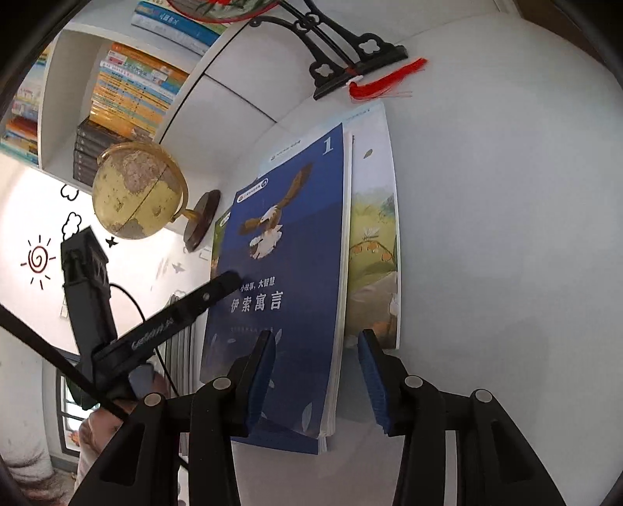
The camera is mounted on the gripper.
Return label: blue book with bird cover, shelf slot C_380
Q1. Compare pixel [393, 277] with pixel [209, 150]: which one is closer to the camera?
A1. Pixel [393, 277].

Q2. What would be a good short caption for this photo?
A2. Gripper reaching over books on a white table

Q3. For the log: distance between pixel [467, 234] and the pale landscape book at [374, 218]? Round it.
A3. 0.06 meters.

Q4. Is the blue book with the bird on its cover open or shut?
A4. Shut

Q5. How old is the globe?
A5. Can't tell from the photo

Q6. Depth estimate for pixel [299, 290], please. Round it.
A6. 0.16 meters.

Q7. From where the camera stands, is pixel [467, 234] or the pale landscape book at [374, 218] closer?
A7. Pixel [467, 234].

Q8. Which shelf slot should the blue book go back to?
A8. C_380

